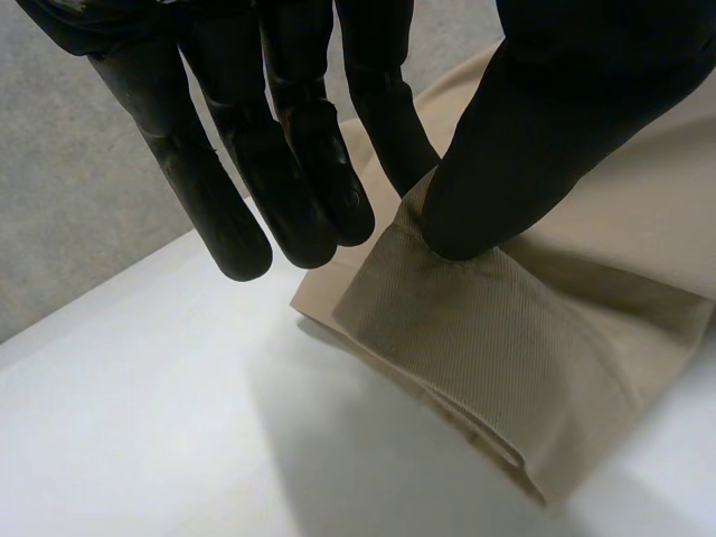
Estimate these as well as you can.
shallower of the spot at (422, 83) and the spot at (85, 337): the spot at (85, 337)
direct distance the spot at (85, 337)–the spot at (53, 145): 27 cm
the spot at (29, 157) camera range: 56 cm
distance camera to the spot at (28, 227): 59 cm
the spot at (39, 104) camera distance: 55 cm
